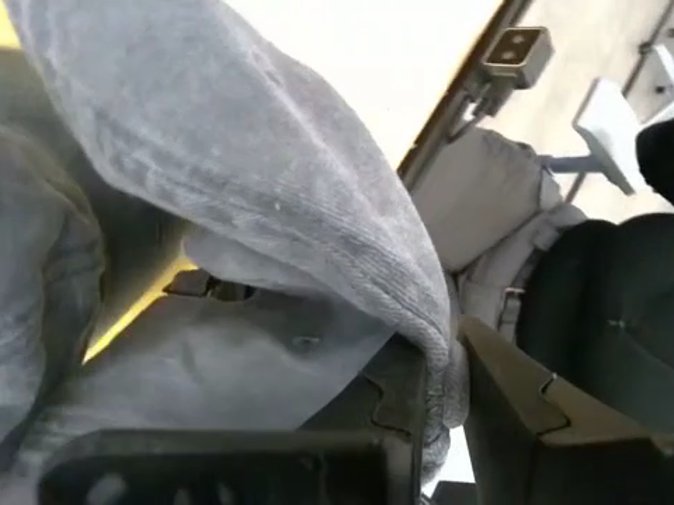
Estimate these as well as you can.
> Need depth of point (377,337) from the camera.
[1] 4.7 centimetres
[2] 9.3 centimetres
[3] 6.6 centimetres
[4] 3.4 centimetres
2
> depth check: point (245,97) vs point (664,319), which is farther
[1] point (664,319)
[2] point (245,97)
1
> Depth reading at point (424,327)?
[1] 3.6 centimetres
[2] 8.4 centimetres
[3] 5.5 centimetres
2
